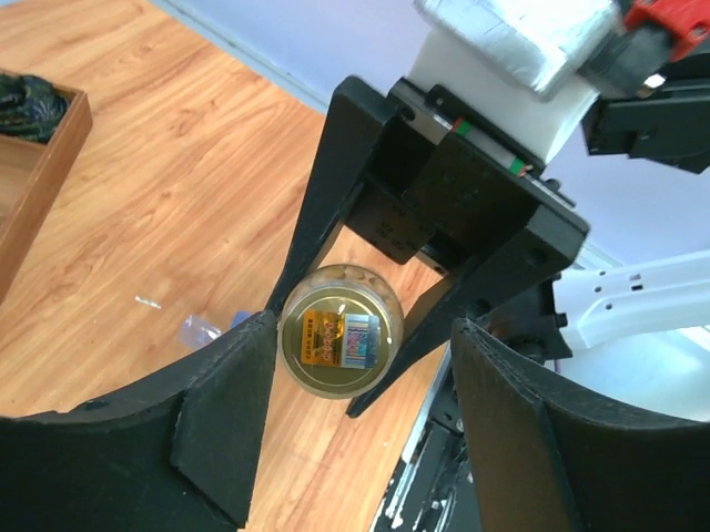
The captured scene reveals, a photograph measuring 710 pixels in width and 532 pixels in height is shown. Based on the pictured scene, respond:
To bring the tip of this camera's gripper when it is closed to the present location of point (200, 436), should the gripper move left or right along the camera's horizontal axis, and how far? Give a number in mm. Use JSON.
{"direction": "left", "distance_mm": 30}

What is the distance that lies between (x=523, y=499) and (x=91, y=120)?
1.906 feet

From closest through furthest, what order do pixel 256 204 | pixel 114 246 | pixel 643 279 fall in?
1. pixel 643 279
2. pixel 114 246
3. pixel 256 204

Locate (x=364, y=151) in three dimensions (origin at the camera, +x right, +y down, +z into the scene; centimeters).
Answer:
(0.1, -4.2, 15.3)

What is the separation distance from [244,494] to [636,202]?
0.686 m

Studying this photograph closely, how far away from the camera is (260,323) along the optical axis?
13.3 cm

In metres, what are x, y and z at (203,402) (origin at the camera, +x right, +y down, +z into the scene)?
(-0.031, 0.026, 0.084)

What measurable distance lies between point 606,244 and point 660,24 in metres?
0.679

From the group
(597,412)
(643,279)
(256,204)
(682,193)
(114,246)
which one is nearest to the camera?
(597,412)

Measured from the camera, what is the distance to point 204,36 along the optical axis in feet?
2.206

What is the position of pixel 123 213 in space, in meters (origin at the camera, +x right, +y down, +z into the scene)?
(-0.257, -0.061, 0.463)

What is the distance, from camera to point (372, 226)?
0.218 m

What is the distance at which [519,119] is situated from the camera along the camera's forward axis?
5.76 inches

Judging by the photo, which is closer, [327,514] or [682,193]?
[327,514]

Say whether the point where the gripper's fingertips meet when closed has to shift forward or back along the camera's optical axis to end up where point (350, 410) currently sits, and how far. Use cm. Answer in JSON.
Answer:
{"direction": "forward", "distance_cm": 5.0}

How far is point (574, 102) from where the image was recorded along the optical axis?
135mm

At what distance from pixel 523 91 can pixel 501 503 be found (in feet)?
0.391

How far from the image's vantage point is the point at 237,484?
0.107 meters

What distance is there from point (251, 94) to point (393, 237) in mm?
497

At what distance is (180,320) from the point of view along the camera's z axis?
0.427 meters

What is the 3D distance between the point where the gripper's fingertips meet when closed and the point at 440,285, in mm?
60

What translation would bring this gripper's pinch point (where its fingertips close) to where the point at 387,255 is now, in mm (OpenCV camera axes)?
(15, -26, 83)

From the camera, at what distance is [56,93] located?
1.486 feet

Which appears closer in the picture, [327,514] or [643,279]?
[643,279]

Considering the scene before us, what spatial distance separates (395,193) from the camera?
0.630 feet

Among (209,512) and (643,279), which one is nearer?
(209,512)

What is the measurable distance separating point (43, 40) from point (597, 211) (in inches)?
31.45
